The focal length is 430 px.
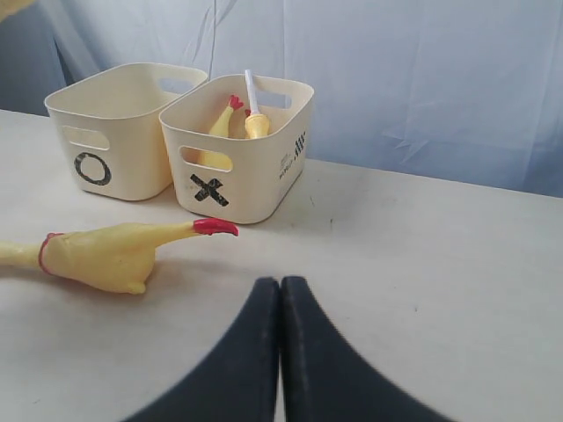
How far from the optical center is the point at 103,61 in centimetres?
109.4

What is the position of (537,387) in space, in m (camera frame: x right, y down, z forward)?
(0.248, 0.188, 0.422)

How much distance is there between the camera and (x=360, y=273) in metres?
0.55

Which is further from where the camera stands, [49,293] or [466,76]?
[466,76]

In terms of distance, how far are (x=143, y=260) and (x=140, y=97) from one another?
0.43 meters

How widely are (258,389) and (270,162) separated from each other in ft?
1.71

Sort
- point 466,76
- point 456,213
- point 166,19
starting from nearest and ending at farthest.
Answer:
point 456,213 < point 466,76 < point 166,19

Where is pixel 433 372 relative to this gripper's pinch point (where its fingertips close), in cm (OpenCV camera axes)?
(15.3, 14.8, 31.5)

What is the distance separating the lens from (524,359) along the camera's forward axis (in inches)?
17.69

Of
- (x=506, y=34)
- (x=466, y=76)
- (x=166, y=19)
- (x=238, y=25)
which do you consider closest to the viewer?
(x=506, y=34)

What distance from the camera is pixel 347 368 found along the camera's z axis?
74 mm

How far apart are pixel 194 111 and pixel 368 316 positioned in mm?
405

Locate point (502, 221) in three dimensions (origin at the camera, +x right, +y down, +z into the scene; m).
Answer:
(0.331, 0.044, 0.651)

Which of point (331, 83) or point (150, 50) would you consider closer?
point (331, 83)

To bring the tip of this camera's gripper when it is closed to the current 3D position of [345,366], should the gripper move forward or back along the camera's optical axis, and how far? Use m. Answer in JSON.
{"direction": "back", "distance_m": 0.046}

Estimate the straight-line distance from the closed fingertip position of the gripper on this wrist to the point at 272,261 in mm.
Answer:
453

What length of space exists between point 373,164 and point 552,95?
13.27 inches

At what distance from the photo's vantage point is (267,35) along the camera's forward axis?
0.84 meters

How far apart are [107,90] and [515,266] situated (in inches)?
27.26

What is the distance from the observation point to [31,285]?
0.53 m

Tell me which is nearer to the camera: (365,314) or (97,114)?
(365,314)

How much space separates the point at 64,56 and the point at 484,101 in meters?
1.09

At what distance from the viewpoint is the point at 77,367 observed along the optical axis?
0.43 m

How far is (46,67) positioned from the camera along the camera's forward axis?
1.28 metres

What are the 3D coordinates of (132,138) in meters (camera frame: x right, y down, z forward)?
(-0.207, -0.075, 0.608)

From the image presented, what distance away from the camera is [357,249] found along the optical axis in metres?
0.59

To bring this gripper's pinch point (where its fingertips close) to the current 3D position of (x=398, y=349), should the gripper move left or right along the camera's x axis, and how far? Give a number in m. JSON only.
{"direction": "right", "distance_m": 0.124}
